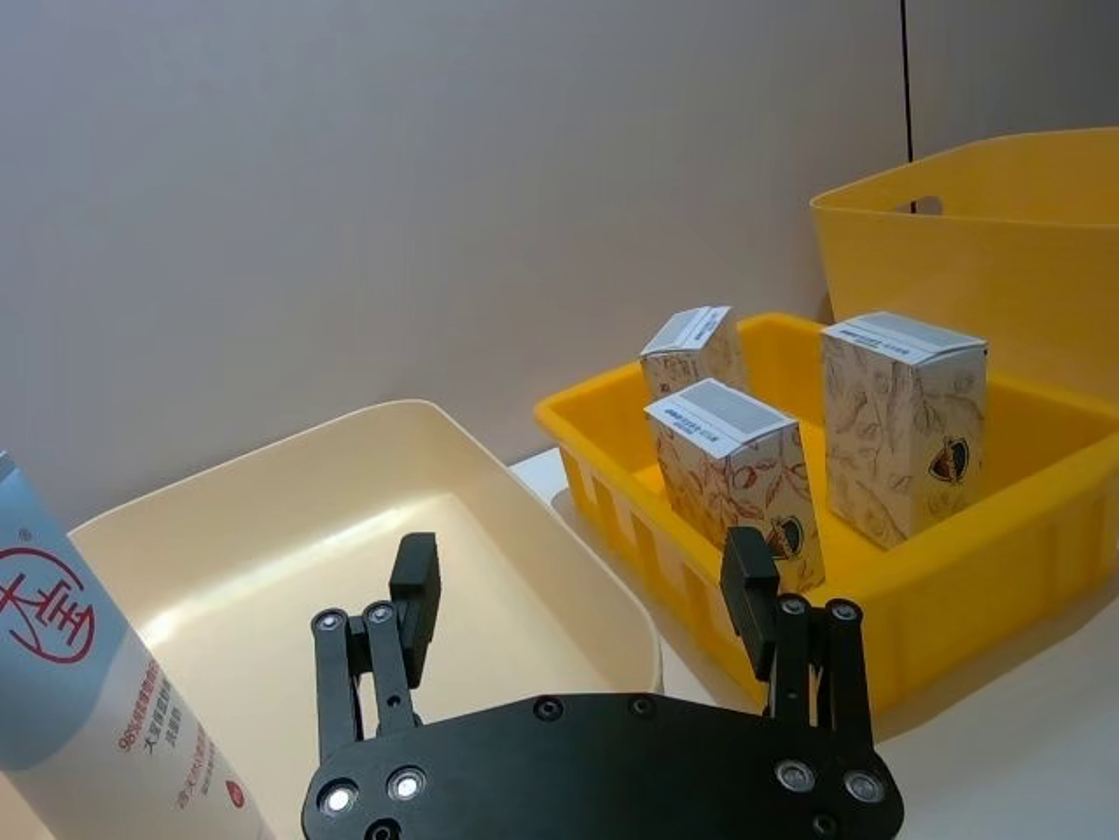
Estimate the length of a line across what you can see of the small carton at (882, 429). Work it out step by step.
True span: about 6.8 cm
Opposite edges: (825, 431), (982, 426)
Span in pixels = sqrt((982 - 825)^2 + (431 - 426)^2) = 157 px
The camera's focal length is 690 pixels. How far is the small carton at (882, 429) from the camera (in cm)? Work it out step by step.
Distance = focal length * true span / span in pixels = 690 * 6.8 / 157 = 29.9 cm
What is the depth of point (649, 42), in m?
0.454
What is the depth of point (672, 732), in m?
0.122
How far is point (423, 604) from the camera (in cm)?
16.6
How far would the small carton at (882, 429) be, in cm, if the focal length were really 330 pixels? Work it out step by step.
Distance = focal length * true span / span in pixels = 330 * 6.8 / 157 = 14.3 cm
